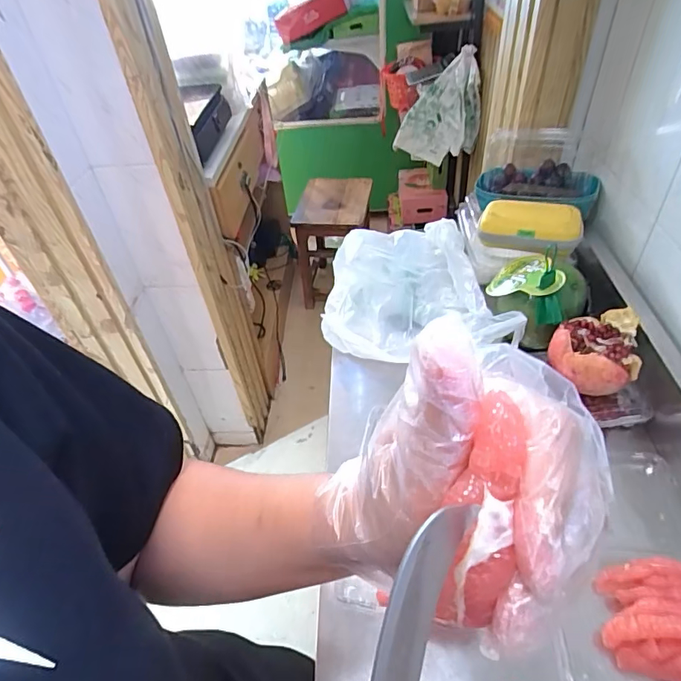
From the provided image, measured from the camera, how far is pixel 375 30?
1.887 m

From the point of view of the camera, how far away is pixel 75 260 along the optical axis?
95.0 centimetres

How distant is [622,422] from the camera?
0.600 m

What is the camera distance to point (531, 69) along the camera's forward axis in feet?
2.703

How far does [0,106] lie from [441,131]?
4.355 feet

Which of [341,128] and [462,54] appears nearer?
[462,54]

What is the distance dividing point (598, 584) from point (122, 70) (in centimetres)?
105.2

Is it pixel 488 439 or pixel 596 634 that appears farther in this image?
pixel 596 634

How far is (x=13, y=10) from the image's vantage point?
79.7 cm

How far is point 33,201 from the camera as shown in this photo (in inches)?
34.63

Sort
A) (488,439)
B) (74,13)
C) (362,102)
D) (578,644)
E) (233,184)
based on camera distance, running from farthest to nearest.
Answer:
(362,102) → (233,184) → (74,13) → (578,644) → (488,439)

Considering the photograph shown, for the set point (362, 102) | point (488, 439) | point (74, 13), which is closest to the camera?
point (488, 439)

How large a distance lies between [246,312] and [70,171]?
57.6 centimetres

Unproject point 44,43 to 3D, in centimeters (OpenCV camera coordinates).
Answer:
(-51.9, -52.0, 82.8)

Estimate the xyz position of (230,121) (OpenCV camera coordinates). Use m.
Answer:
(-0.318, -0.630, 1.360)

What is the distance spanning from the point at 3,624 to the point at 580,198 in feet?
2.769

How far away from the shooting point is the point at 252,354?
146.6 cm

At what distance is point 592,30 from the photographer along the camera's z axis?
784mm

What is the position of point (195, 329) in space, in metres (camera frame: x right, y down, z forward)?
(-0.384, -0.029, 1.254)

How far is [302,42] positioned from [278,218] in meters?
0.751

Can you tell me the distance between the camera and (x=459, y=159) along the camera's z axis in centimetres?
179.4

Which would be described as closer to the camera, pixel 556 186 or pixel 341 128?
pixel 556 186

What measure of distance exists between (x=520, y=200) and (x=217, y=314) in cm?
77.3
